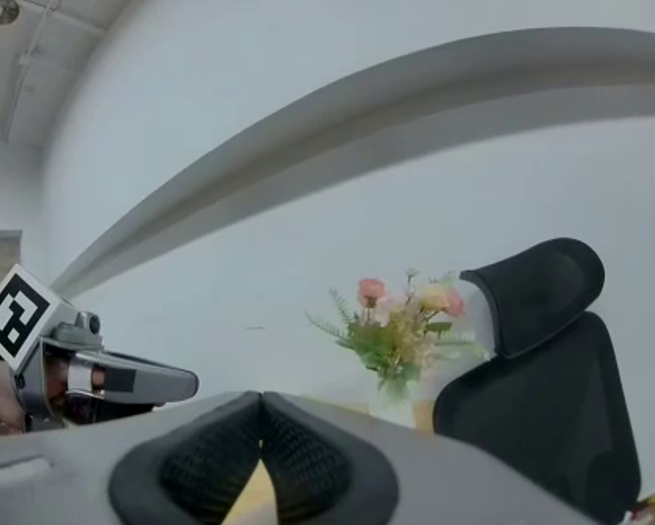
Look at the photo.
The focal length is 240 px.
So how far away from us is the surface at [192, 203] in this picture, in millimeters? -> 769
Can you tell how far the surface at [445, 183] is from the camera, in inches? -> 21.6
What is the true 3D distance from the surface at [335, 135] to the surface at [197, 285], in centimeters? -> 68.2
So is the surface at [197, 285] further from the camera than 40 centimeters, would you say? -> Yes.
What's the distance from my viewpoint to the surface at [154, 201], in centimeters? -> 68.2
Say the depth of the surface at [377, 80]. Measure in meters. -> 0.467
